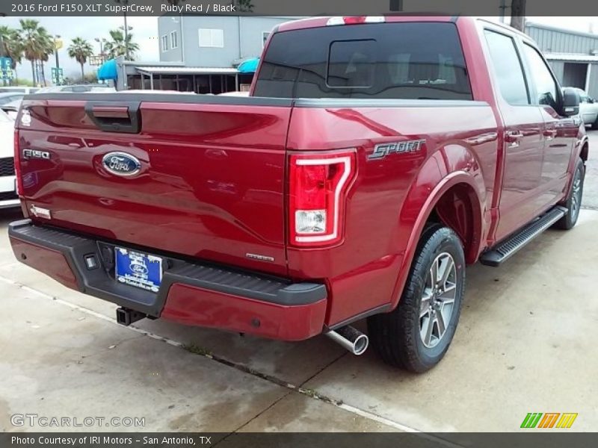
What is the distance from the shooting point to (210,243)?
2582 millimetres

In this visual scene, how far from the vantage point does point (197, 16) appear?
106 feet

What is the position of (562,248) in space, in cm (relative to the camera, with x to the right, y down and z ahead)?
(274, 25, 591)

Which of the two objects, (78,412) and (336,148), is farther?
(78,412)

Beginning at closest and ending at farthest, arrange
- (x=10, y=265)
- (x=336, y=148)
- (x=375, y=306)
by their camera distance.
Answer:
(x=336, y=148) → (x=375, y=306) → (x=10, y=265)

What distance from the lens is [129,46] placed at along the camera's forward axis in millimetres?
71688

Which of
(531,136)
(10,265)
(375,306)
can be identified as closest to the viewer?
(375,306)

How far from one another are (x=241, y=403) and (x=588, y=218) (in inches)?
234

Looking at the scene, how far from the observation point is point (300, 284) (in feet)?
7.81

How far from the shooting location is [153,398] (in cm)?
310

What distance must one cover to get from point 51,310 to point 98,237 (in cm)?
156

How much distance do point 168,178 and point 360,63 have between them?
6.78ft

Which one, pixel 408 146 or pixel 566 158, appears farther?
pixel 566 158

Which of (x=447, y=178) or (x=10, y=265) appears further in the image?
(x=10, y=265)

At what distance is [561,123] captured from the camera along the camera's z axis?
16.6ft

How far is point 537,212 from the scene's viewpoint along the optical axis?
495 centimetres

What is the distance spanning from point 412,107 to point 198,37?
104 feet

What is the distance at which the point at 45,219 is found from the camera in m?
3.31

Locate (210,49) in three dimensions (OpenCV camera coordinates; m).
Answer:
(-5.06, -9.98, 32.47)

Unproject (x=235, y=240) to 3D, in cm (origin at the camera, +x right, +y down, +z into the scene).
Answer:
(-28, 7, 249)

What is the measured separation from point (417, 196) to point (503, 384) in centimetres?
126

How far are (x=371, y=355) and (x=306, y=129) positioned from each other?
1.82 metres

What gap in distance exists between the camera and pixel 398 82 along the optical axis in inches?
155
